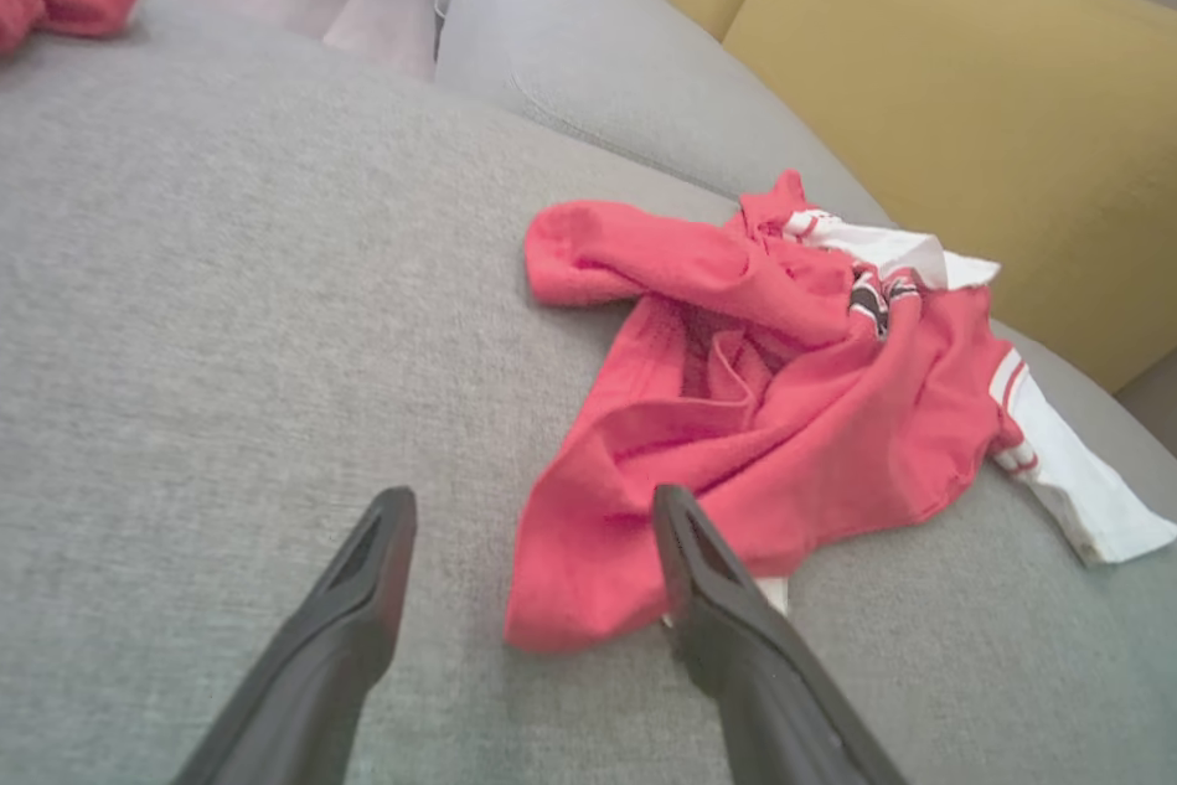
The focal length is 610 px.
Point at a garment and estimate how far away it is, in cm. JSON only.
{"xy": [812, 391], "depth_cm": 18.6}
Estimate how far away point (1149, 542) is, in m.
0.285
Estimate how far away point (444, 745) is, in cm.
11.7
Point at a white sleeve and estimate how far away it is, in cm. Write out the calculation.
Position in the image: (1110, 525)
Endpoints: (990, 392), (1141, 554)
Apparent size = sqrt((1141 - 990)^2 + (554 - 392)^2) = 221 px
Physical size ≈ 10.1 cm
Depth = focal length * physical size / apparent size = 610 * 10.1 / 221 = 27.9 cm
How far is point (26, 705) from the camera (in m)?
0.094
